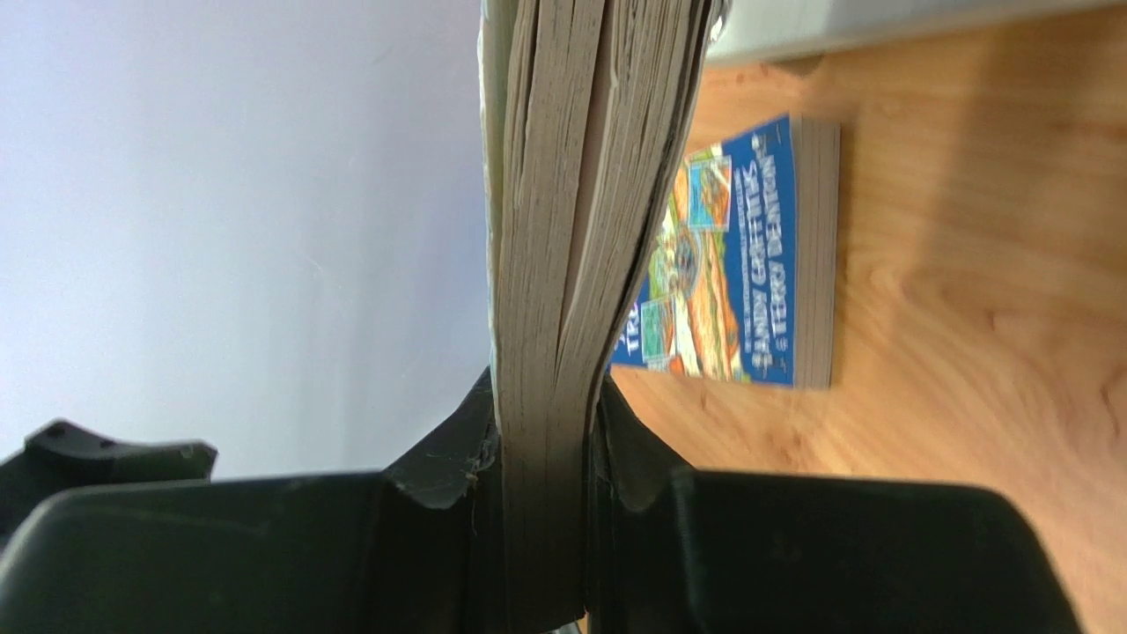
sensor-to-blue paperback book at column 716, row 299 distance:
0.318 metres.
